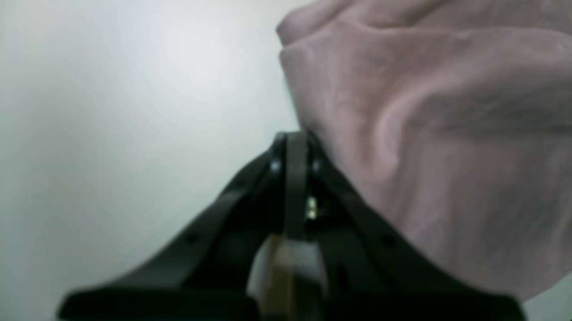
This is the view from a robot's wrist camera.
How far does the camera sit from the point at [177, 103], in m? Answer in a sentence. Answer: Seen from the camera, the point at [177, 103] lies at a depth of 0.099 m.
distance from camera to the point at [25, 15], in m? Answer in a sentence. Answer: From the lens, the point at [25, 15] is about 0.089 m away.
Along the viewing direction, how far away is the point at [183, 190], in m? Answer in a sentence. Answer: The point at [183, 190] sits 0.103 m from the camera.
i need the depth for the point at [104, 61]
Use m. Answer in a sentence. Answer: The point at [104, 61] is at a depth of 0.095 m.
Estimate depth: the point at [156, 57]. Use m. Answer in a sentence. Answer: Measured from the camera, the point at [156, 57] is 0.096 m away.
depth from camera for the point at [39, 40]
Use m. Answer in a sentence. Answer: In camera coordinates, the point at [39, 40] has a depth of 0.091 m.
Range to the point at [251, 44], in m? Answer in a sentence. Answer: The point at [251, 44] has a depth from the camera of 0.099 m.
